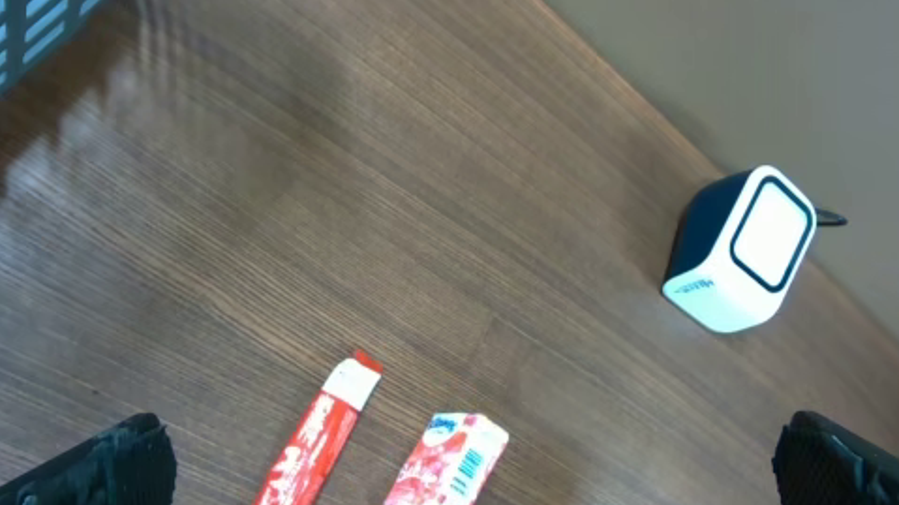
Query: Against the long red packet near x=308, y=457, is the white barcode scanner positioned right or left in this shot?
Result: Right
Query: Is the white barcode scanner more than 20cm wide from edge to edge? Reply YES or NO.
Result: NO
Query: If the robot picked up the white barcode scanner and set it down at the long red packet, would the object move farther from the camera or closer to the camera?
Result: Closer
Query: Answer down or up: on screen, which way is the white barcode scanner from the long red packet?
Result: Up
